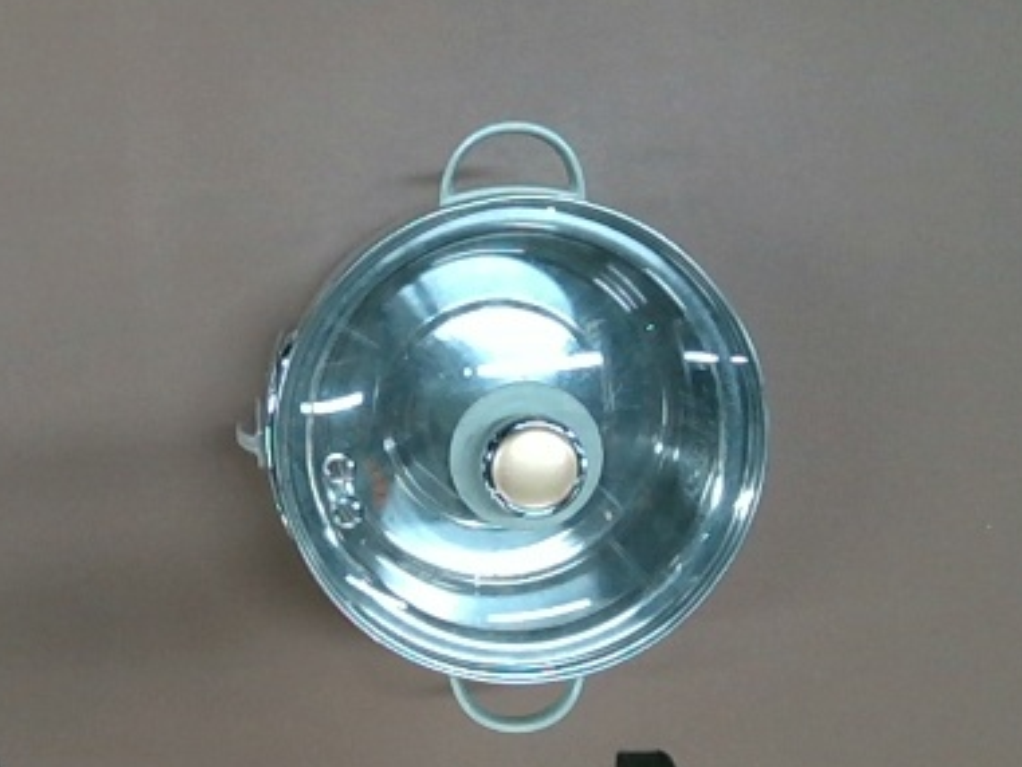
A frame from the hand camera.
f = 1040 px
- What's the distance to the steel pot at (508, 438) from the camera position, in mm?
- 459 millimetres.
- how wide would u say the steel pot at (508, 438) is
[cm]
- 24.2 centimetres.
